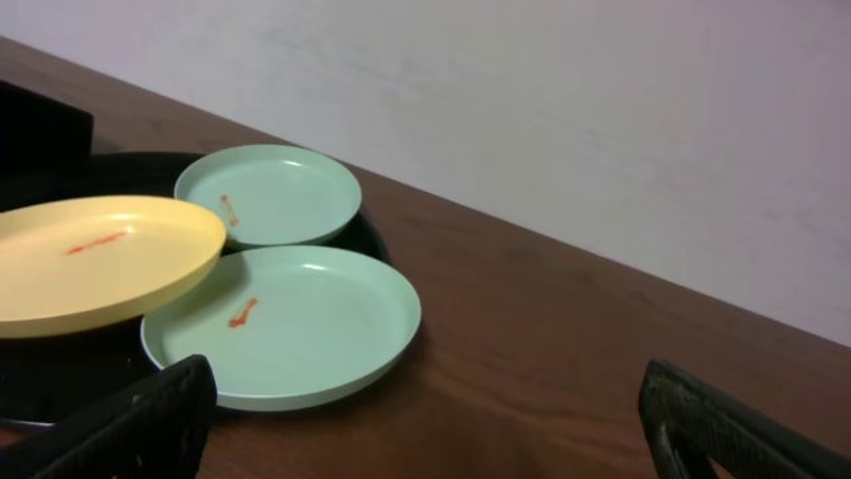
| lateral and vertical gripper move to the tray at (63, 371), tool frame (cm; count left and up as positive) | [21.8, -11.0] |
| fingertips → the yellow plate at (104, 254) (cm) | 33.8 |
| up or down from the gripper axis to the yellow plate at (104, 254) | down |
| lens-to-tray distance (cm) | 25.9 |
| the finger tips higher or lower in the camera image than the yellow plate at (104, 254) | lower |
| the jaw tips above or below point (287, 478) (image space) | above |
